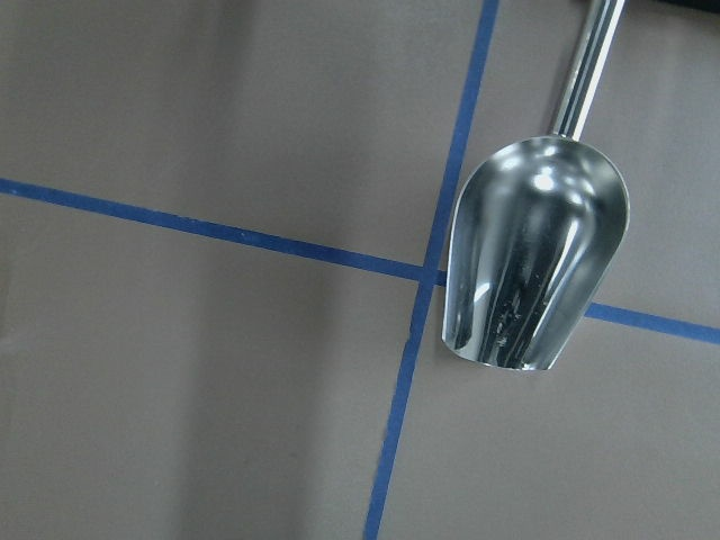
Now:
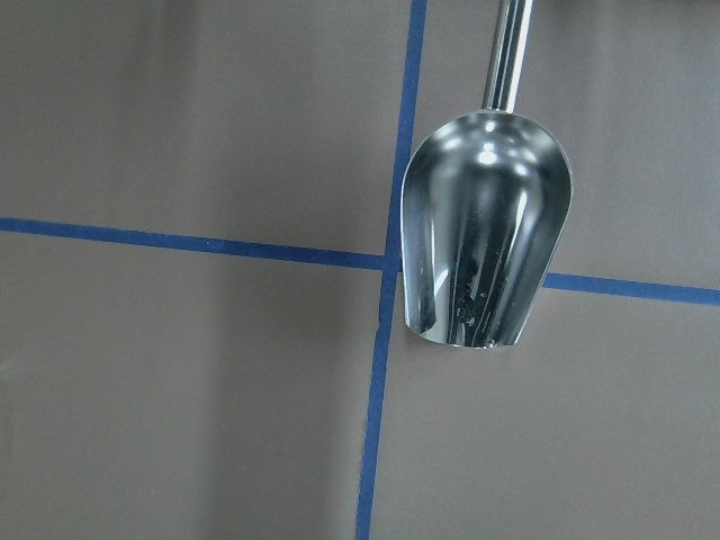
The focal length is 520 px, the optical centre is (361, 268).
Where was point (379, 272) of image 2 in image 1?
[416, 283]
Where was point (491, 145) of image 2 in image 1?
[549, 170]
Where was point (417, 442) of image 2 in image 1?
[435, 457]
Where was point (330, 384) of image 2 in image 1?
[353, 390]
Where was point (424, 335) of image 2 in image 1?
[457, 351]
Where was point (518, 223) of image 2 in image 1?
[565, 250]
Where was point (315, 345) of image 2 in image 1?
[342, 350]
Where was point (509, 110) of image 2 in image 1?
[575, 138]
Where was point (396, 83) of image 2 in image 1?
[454, 94]
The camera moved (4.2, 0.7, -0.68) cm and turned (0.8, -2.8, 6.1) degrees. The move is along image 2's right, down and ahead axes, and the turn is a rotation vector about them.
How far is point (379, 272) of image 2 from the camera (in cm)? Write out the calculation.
Same point in image 1: (416, 283)
Lens distortion: small
Corrected for the turn = (416, 283) rotated by (-0.8, 2.8, -6.1) degrees = (444, 283)
Disparity in x = 444 - 379 = 65 px
Pixels from centre = 444 - 361 = 83 px
Depth = (focal length * move right - pixels from centre * move ahead) / disparity = (520 * 4.2 - 83 * (-0.68)) / 65 = (2184 - (-56.44)) / 65 = 2240.44 / 65 = 34.5 cm
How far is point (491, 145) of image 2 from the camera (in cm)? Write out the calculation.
Same point in image 1: (549, 170)
Lens distortion: small
Corrected for the turn = (549, 170) rotated by (-0.8, 2.8, -6.1) degrees = (566, 155)
Disparity in x = 566 - 491 = 75 px
Pixels from centre = 566 - 361 = 205 px
Depth = (focal length * move right - pixels from centre * move ahead) / disparity = (520 * 4.2 - 205 * (-0.68)) / 75 = (2184 - (-139.4)) / 75 = 2323.4 / 75 = 31.0 cm
